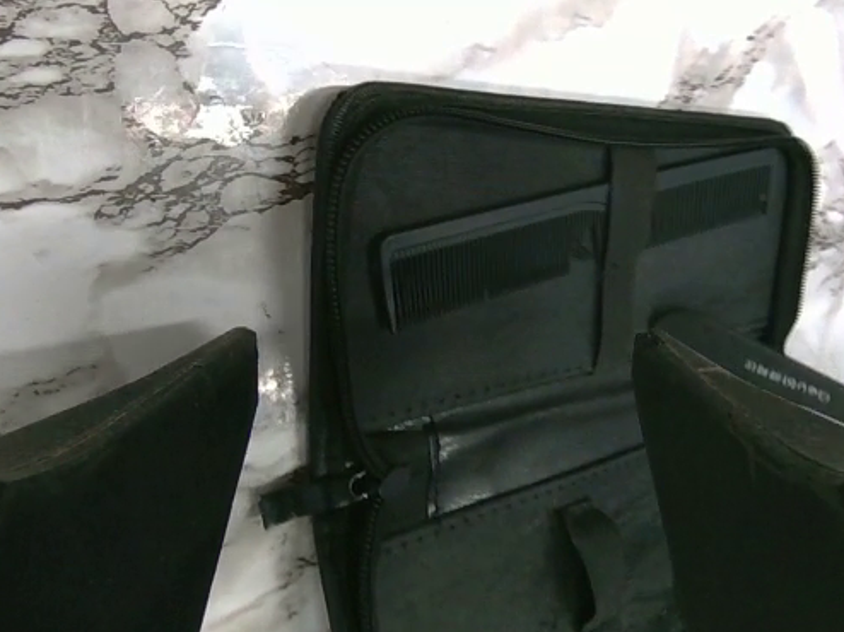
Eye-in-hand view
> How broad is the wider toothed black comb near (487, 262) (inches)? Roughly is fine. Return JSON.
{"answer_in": 1}
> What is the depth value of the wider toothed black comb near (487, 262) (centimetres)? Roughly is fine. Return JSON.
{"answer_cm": 19}
